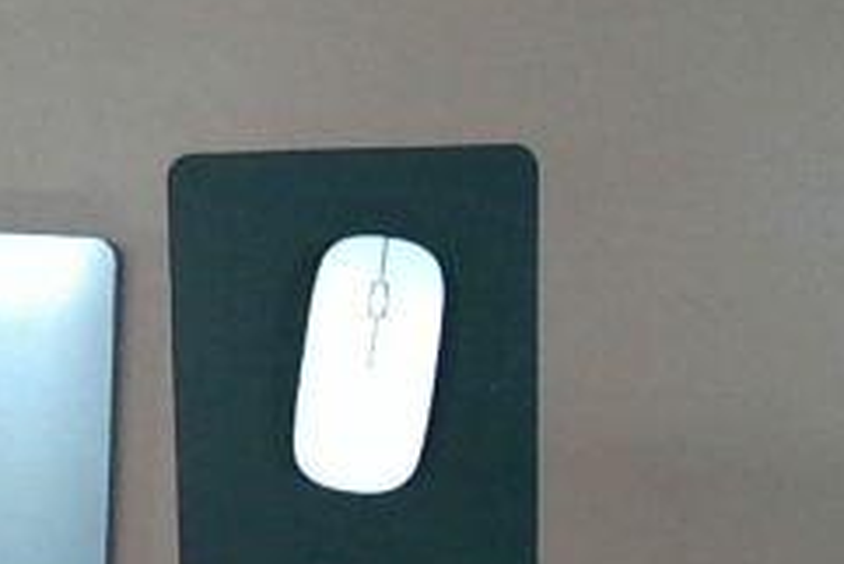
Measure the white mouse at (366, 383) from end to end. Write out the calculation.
Actual size: about 11.3 cm
Edge pixels: (353, 493), (385, 235)
Size in pixels = sqrt((385 - 353)^2 + (493 - 235)^2) = 260 px
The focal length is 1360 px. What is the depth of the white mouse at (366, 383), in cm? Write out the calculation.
Distance = focal length * actual size / size in pixels = 1360 * 11.3 / 260 = 59.1 cm
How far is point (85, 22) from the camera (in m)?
0.599
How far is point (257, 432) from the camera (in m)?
0.618
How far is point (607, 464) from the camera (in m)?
0.613
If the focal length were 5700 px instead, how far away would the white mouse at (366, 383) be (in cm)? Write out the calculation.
Distance = focal length * actual size / size in pixels = 5700 * 11.3 / 260 = 247.7 cm
